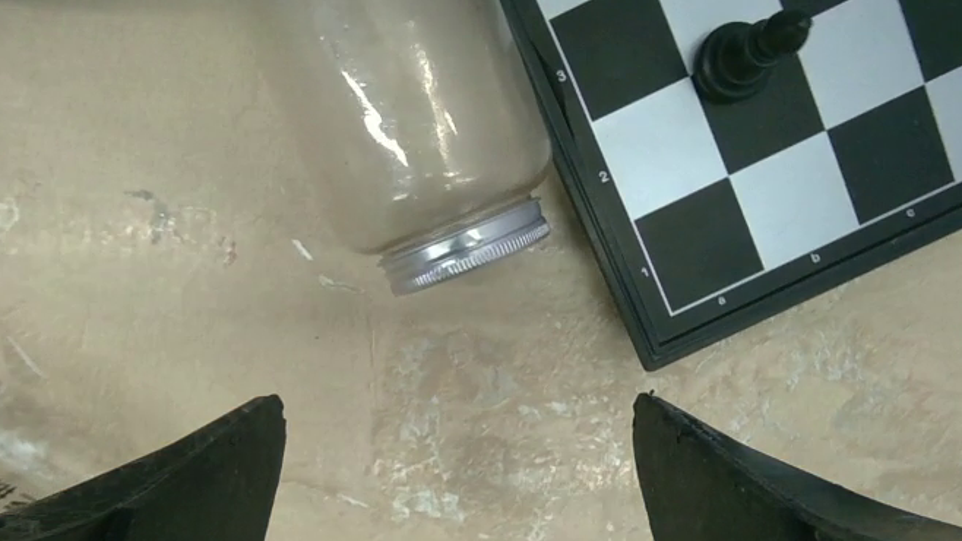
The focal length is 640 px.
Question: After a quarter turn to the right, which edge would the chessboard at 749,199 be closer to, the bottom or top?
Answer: bottom

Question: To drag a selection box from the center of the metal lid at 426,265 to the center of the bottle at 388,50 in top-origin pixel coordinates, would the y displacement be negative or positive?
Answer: negative

